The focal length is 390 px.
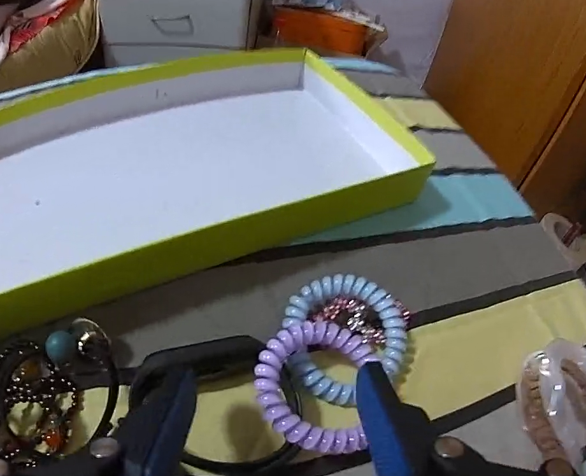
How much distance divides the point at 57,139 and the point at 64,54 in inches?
28.52

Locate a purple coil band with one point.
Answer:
(313, 393)

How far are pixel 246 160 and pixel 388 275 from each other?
0.108 m

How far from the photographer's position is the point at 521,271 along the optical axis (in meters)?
0.214

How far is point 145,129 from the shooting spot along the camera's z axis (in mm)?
238

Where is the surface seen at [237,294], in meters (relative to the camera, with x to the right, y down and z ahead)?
(-0.025, 0.025, 0.172)

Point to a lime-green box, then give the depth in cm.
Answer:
(166,272), 16.2 cm

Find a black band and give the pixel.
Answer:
(230,470)

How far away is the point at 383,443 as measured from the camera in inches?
3.36

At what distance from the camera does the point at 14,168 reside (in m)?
0.199

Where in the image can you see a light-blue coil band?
[344, 291]

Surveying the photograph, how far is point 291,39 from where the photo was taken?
106.6cm

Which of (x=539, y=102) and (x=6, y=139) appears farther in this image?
(x=539, y=102)

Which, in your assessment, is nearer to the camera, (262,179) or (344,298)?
(344,298)

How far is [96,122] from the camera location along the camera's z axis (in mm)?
235

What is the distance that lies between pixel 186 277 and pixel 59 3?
3.133 ft

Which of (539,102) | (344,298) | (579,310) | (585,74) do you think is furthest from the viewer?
(539,102)

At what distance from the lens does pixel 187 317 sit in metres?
0.160

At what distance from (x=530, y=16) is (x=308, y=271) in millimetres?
824

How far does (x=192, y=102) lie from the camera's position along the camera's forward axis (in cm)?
26.6

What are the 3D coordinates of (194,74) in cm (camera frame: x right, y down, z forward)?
(-6.8, -11.7, 25.6)
